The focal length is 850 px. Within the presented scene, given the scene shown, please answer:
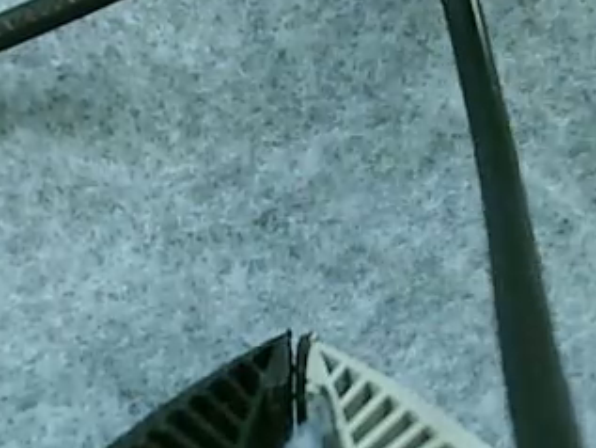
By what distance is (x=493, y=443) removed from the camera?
0.461 feet

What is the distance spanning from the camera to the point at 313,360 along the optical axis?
0.127 m

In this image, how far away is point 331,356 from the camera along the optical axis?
125 mm

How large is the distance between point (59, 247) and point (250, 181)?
0.036 meters

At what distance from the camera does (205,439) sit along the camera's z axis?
109 millimetres

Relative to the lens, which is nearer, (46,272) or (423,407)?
(423,407)

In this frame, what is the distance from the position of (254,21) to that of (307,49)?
0.035 feet

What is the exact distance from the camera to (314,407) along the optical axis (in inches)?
4.85

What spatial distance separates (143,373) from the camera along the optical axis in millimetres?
148

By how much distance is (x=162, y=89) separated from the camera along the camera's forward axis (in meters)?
0.153

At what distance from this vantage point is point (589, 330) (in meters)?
0.143

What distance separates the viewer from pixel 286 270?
5.80 inches

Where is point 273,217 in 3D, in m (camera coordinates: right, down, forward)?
(-0.004, -0.001, 0.149)

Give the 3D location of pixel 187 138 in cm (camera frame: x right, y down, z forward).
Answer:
(-2.0, -1.5, 15.1)

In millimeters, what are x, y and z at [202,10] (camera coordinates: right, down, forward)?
(-17, -38, 154)

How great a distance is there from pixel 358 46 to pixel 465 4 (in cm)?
2.6

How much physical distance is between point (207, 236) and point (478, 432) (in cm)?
5.7

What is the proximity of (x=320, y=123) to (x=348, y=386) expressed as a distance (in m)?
0.050

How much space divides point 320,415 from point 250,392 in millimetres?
11

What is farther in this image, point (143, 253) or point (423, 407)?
point (143, 253)
